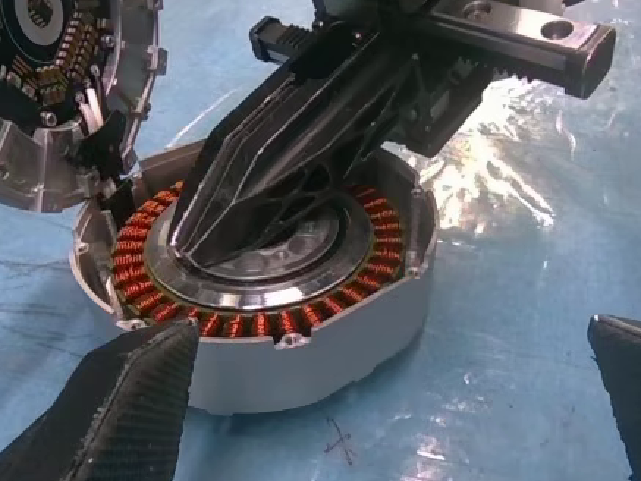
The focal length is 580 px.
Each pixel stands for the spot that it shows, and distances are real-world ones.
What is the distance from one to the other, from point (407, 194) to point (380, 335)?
0.148ft

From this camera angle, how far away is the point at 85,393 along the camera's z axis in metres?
0.071

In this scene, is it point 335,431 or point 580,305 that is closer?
point 335,431

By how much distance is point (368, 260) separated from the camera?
140mm

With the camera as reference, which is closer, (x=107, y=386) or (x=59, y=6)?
(x=107, y=386)

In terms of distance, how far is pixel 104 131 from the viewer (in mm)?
145

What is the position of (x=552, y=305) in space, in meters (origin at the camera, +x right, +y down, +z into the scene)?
(0.069, 0.020, 0.168)

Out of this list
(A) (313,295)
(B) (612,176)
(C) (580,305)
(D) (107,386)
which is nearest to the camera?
(D) (107,386)

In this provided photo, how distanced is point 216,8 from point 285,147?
0.994ft

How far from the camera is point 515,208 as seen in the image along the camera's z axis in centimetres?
20.8

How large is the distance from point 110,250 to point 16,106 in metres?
0.042

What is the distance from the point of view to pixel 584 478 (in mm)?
125

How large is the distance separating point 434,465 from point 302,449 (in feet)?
0.100

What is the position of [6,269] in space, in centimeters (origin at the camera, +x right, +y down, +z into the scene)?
(-10.1, 0.9, 18.5)

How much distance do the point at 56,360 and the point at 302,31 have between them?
11.3 cm

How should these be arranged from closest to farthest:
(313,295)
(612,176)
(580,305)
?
(313,295) → (580,305) → (612,176)

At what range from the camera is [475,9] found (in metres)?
0.133

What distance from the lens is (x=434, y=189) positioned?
218 millimetres

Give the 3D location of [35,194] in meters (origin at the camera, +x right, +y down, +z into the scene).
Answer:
(-0.063, -0.010, 0.130)

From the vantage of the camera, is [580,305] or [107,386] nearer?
[107,386]

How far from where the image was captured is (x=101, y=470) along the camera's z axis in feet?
0.208

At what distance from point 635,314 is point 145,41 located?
0.518 ft

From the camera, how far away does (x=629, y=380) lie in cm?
8.9
